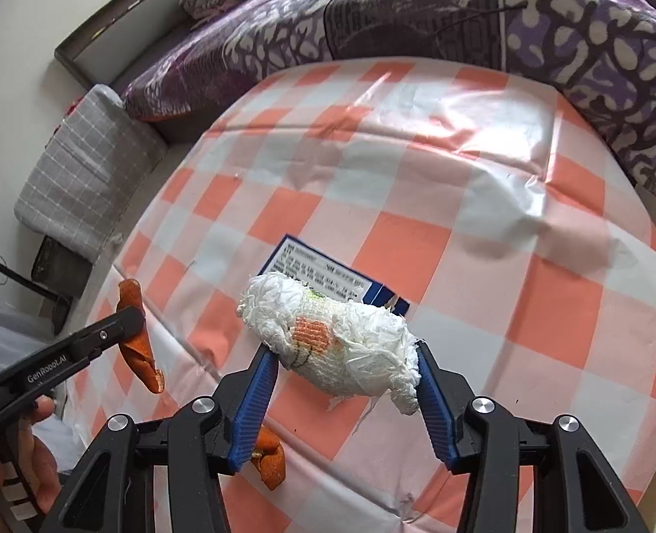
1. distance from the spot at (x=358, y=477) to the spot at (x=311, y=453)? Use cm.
3.4 centimetres
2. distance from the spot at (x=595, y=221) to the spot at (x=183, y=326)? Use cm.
35.0 centimetres
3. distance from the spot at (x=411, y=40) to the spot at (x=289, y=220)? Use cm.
29.5 centimetres
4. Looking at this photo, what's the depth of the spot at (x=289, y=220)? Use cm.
25.8 centimetres
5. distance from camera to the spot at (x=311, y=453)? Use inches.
6.5 inches
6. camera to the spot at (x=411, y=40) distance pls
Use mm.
304 millimetres
